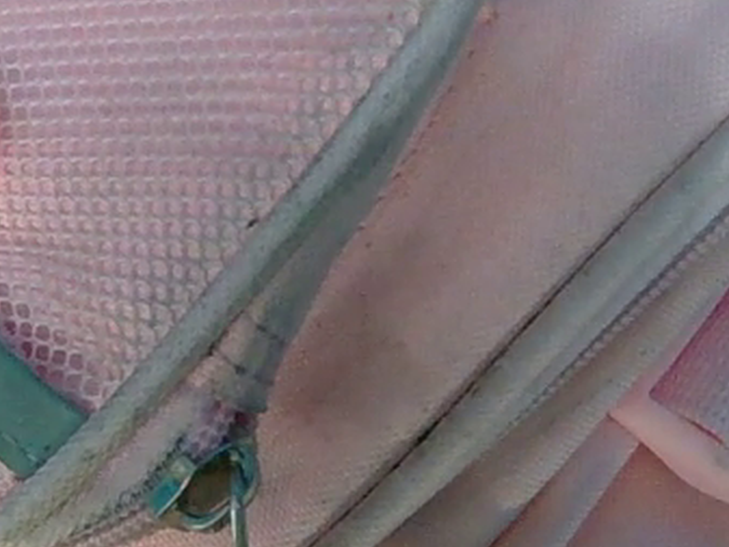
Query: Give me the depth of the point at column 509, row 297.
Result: 10.1 cm
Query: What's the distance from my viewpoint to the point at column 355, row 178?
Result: 9.4 cm
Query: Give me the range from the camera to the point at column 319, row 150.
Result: 9.3 cm
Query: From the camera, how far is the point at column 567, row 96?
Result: 10.2 cm
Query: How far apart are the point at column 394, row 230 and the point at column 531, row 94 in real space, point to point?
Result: 2.2 cm
